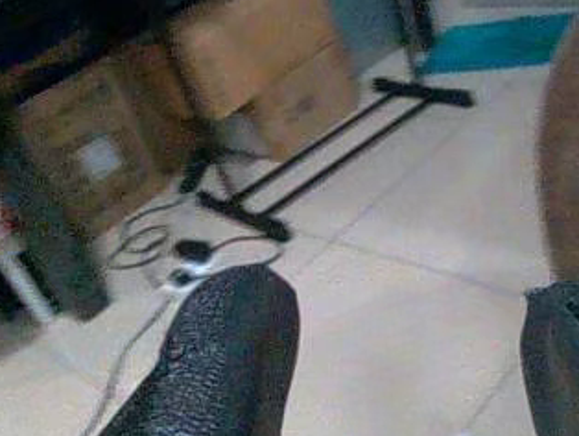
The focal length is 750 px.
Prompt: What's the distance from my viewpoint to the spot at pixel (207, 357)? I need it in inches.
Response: 2.9in

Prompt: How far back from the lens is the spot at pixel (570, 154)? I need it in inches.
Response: 25.8in

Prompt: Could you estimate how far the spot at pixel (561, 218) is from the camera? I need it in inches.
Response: 26.4in

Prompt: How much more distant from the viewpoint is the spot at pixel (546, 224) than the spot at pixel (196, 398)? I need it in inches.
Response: 24.4in

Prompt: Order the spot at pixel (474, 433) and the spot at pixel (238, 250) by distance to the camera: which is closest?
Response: the spot at pixel (474, 433)

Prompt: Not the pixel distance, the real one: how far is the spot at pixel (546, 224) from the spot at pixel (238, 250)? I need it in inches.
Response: 45.4in

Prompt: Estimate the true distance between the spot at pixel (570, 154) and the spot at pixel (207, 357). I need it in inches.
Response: 25.2in

